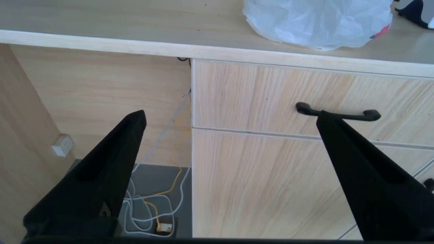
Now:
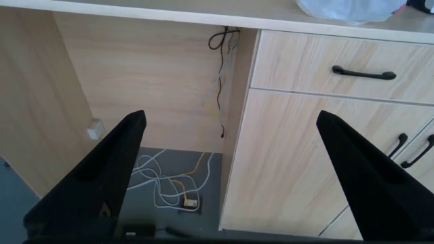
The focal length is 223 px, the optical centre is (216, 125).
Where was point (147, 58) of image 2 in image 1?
[110, 70]
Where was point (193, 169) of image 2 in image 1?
[170, 187]
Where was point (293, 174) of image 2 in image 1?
[264, 214]
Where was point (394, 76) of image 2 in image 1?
[378, 116]
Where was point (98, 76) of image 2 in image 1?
[59, 89]
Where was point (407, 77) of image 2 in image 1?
[395, 116]
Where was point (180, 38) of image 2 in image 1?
hidden
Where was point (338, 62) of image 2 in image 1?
[303, 98]
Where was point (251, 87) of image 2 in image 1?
[194, 127]
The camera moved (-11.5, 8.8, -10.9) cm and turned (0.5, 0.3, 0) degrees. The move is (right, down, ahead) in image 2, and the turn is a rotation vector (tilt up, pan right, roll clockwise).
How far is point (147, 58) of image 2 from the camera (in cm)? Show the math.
In image 1: (110, 70)
Lens distortion: small
Without the rotation = (110, 70) rotated by (-0.5, -0.3, 0) degrees = (109, 72)
Shift in x = 109 - 147 = -38 px
Pixels from centre = 109 - 216 = -107 px
Depth = (focal length × move right - pixels from centre × move ahead) / shift = (223 × (-11.5) - (-107) × (-10.9)) / (-38) = (-2564.5 - 1166.3) / (-38) = -3730.8 / (-38) = 98.2 cm
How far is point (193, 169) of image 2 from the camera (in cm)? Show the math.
In image 1: (170, 187)
Lens distortion: small
Without the rotation = (170, 187) rotated by (-0.5, -0.3, 0) degrees = (169, 189)
Shift in x = 169 - 193 = -24 px
Pixels from centre = 169 - 216 = -47 px
Depth = (focal length × move right - pixels from centre × move ahead) / shift = (223 × (-11.5) - (-47) × (-10.9)) / (-24) = (-2564.5 - 512.3) / (-24) = -3076.8 / (-24) = 128.2 cm
